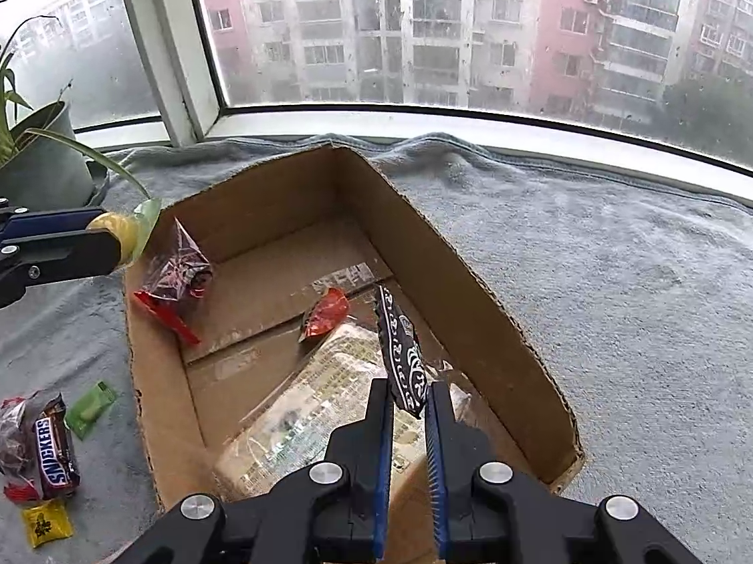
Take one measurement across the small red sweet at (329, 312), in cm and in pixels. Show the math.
Actual span: about 3.0 cm
Edges: (313, 338), (343, 292)
Apparent span = sqrt((343 - 313)^2 + (338 - 292)^2) = 55 px
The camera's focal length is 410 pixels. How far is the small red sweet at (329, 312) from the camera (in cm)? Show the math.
Distance = focal length * actual span / apparent span = 410 * 3.0 / 55 = 22.4 cm
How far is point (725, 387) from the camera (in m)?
0.212
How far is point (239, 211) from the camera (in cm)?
27.2
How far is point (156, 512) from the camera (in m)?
0.177
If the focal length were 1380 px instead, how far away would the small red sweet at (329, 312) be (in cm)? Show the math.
Distance = focal length * actual span / apparent span = 1380 * 3.0 / 55 = 75.3 cm
